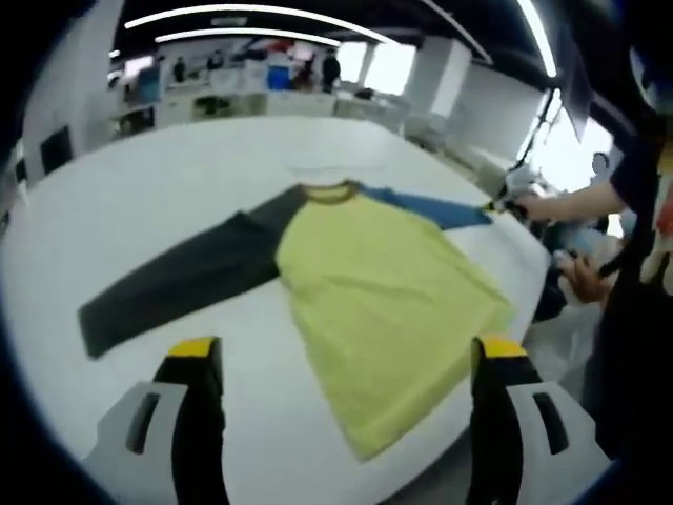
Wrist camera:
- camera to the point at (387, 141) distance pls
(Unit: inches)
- 36.1 in
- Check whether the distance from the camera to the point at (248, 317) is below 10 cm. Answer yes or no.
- No
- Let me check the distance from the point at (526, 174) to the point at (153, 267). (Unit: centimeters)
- 80.5 cm
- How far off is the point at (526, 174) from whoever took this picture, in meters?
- 0.425 m
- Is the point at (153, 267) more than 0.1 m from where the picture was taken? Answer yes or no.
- Yes
